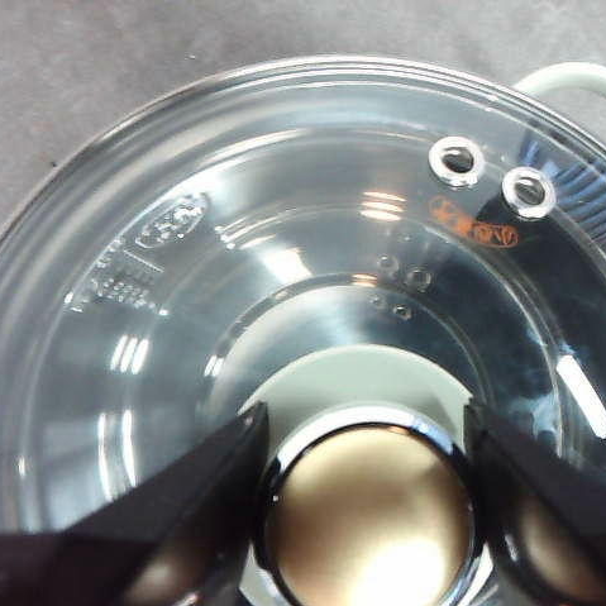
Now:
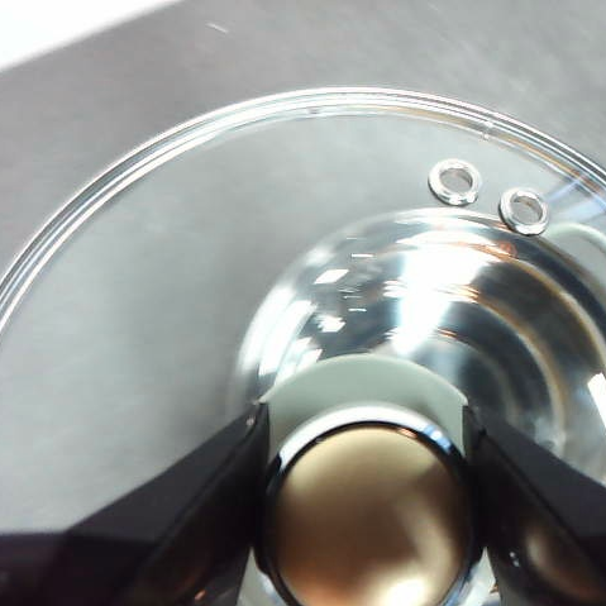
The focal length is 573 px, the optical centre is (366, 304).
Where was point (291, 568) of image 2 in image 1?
moved
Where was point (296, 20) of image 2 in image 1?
out of view
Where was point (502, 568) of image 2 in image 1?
on the gripper
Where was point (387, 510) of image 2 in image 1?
moved
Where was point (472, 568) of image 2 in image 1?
moved
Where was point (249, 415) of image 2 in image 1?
on the gripper
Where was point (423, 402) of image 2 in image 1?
moved
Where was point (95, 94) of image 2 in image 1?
out of view
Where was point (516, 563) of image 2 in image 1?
on the gripper
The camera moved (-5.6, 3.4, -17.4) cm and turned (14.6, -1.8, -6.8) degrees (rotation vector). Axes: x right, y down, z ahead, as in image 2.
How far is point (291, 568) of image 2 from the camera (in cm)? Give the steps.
Same point in image 1: it moved, so can't triangulate
Estimated depth ≈ 10.1 cm
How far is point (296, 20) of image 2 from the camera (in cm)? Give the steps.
Same point in image 1: out of view, so can't triangulate
Estimated depth ≈ 58.3 cm
